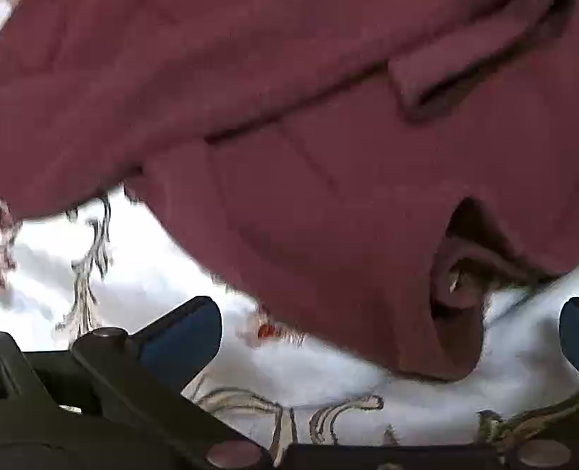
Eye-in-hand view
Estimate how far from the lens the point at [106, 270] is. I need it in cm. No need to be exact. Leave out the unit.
30
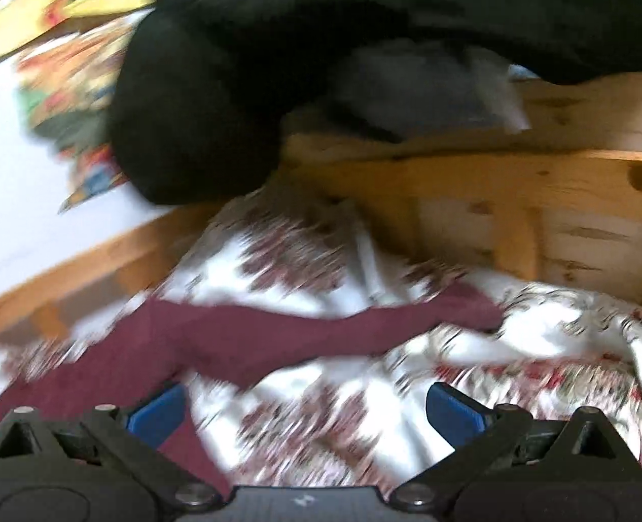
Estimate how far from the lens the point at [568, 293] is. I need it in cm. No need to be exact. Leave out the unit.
31
